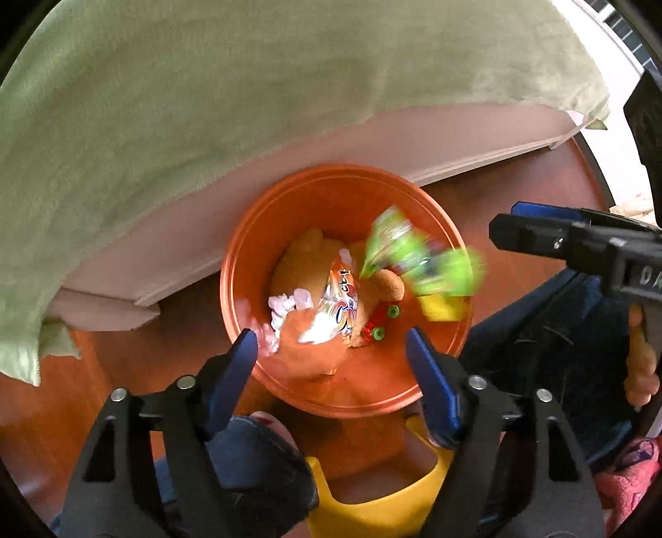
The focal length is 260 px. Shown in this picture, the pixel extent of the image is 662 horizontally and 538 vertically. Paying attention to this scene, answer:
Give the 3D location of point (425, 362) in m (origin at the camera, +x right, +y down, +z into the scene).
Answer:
(0.035, 0.035, 0.088)

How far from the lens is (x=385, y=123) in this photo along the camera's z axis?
0.201 m

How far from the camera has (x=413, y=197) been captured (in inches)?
9.72

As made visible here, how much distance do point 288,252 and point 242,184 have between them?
17.0cm

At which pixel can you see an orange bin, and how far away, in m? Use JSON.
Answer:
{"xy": [226, 285], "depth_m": 0.189}

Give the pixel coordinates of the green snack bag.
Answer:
(413,265)

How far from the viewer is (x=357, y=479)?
43.4cm

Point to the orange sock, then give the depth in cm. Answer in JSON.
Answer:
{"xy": [301, 352], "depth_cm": 30.5}

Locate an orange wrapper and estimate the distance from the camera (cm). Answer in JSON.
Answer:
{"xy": [339, 307], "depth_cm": 30.2}

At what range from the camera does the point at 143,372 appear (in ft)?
1.238

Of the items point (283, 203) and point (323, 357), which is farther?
point (323, 357)

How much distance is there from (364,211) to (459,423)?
27.7cm

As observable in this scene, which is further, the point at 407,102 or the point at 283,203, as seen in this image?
the point at 283,203

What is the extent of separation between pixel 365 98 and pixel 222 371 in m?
0.174

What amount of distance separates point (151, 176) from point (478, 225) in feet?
2.323

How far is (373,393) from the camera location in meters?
0.232

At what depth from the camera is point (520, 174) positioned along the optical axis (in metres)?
0.697

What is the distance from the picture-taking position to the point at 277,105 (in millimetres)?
116

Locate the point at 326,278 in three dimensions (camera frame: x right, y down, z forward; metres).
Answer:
(-0.009, 0.011, 0.336)

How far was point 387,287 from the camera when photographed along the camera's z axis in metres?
0.355

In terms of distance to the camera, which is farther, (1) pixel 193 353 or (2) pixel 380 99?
(1) pixel 193 353

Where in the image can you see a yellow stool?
(372, 509)
